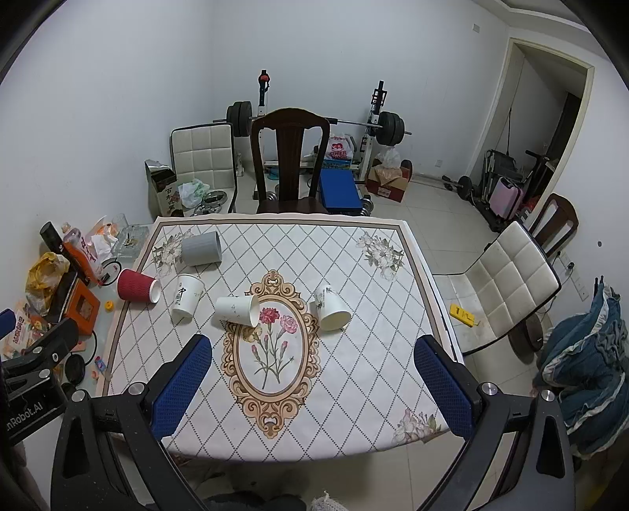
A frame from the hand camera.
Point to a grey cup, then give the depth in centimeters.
x=201, y=248, 58.5 cm
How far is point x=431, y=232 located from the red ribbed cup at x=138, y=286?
214.1 cm
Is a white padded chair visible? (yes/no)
yes
